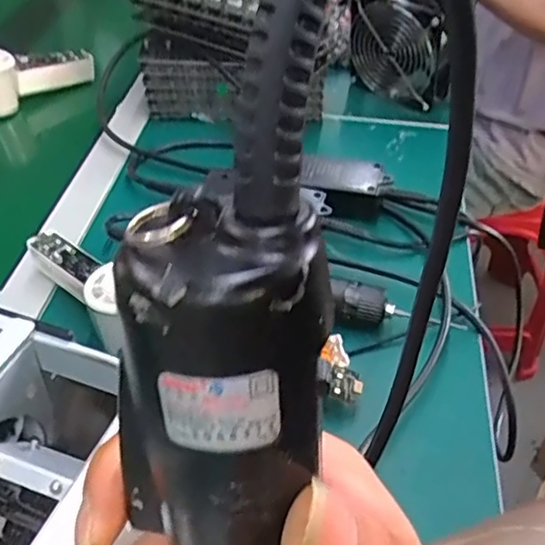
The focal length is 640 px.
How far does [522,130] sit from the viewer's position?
103.4 centimetres

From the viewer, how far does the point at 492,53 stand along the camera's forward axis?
974 mm

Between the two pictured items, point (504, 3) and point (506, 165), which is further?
point (506, 165)

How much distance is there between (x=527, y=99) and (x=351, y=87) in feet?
1.240

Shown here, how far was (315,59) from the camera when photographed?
0.692 metres

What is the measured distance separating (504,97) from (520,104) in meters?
0.035

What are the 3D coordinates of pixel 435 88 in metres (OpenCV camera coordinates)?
(0.199, -0.224, 0.786)

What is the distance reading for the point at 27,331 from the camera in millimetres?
303

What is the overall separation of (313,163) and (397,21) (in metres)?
0.219

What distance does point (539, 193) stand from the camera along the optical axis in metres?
1.088

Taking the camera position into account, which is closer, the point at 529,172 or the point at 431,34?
the point at 431,34

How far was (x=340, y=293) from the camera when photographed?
1.634 ft

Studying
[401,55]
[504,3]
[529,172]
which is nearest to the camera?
[401,55]

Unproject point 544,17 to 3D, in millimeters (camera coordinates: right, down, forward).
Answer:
(353, -330, 838)

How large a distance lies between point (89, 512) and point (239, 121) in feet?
2.103

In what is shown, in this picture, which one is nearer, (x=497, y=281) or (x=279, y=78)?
(x=279, y=78)

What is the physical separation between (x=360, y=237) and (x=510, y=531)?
0.346 metres

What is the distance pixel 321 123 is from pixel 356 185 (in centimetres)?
19.5

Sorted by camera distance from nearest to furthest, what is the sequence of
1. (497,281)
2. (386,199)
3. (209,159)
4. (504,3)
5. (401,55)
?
1. (386,199)
2. (209,159)
3. (401,55)
4. (504,3)
5. (497,281)

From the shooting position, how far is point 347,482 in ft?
0.565

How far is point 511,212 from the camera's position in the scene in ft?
3.722

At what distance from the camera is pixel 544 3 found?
82.9 cm

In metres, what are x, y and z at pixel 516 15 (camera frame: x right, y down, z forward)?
(0.328, -0.345, 0.872)
